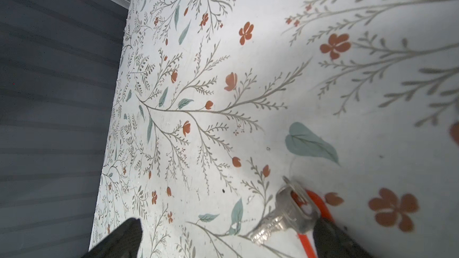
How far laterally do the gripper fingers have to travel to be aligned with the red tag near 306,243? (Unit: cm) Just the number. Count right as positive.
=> 4.6
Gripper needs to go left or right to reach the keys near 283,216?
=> right
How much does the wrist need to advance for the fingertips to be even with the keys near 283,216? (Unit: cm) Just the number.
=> 1.4
